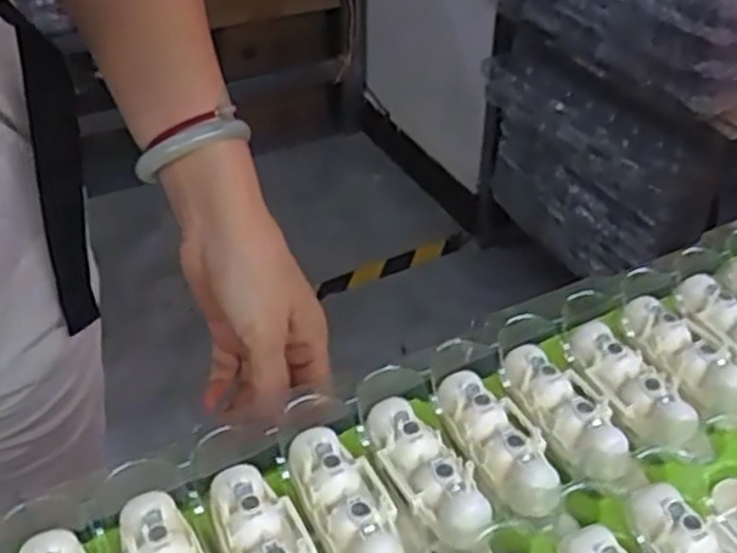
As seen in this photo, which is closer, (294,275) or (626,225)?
(294,275)

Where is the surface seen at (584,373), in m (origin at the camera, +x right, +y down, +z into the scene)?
(0.085, 0.038, 0.324)

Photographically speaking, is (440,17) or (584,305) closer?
(584,305)

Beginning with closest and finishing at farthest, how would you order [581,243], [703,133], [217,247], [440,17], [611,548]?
[611,548], [217,247], [703,133], [581,243], [440,17]

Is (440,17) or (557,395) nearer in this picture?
(557,395)

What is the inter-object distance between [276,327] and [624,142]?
2.730 feet

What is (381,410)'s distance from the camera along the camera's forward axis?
0.30m

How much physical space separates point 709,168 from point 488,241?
63.8cm

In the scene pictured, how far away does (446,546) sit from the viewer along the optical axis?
0.27 m

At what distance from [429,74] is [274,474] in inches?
57.33

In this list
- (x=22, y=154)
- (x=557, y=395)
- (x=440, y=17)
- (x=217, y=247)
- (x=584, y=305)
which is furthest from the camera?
(x=440, y=17)

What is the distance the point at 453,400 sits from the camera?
30.8 centimetres

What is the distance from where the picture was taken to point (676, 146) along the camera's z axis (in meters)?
1.09

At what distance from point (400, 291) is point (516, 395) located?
134.1 centimetres

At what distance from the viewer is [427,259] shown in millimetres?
1684

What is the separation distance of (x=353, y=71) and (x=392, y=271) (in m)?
0.52

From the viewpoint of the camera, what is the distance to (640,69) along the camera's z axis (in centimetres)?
106.8

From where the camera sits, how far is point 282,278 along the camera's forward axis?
0.41m

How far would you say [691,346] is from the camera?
32.7 cm

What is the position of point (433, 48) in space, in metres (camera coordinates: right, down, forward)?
(0.129, -0.451, 1.620)

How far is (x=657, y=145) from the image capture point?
3.664 feet

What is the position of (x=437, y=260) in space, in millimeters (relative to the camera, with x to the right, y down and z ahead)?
(140, -33, 1676)

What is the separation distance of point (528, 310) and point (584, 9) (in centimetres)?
91.3
